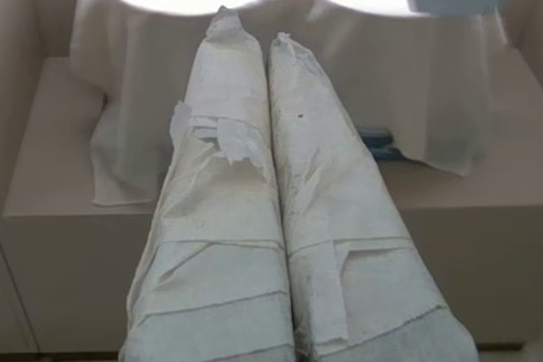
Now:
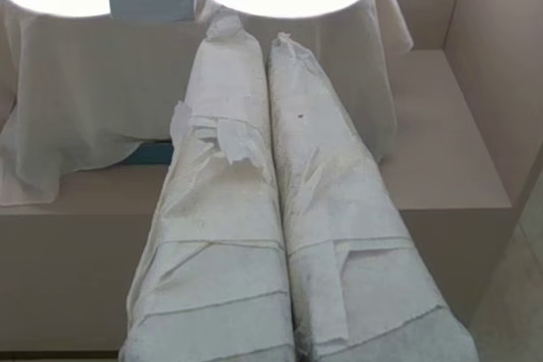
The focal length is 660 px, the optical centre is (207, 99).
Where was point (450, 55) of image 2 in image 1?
[527, 53]
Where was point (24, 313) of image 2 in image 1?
[109, 314]
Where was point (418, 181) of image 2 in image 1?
[509, 177]
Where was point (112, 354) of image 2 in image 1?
hidden
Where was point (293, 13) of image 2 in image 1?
[405, 11]
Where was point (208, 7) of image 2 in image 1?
[320, 5]
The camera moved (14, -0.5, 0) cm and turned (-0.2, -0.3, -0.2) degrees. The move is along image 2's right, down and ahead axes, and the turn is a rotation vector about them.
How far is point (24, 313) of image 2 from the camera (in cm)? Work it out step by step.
Same point in image 1: (109, 314)
Lens distortion: small
Corrected for the turn = (109, 314) rotated by (0.2, 0.3, 0.2) degrees = (112, 311)
Parallax in x = 112 - 24 = 88 px
Pixels from centre = 112 - 207 = -95 px
Depth = (focal length * move right - pixels from centre * move ahead) / parallax = (660 * 14 - (-95) * 0) / 88 = (9240 - 0) / 88 = 9240 / 88 = 105.0 cm
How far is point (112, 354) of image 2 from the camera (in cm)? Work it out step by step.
Same point in image 1: hidden, so can't triangulate
Depth by eye ~ 114.0 cm
